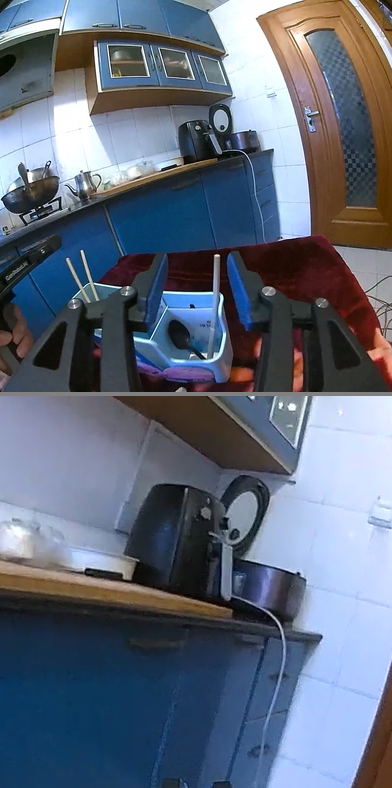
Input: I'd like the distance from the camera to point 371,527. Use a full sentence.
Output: The range from the camera to point 371,527 is 4.8 ft.
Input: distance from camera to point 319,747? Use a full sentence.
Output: Point 319,747 sits 4.8 ft from the camera.
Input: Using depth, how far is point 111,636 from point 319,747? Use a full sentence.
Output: A straight line from point 111,636 to point 319,747 would be 3.5 ft long.
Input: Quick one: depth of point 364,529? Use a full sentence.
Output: Measured from the camera, point 364,529 is 4.9 ft away.
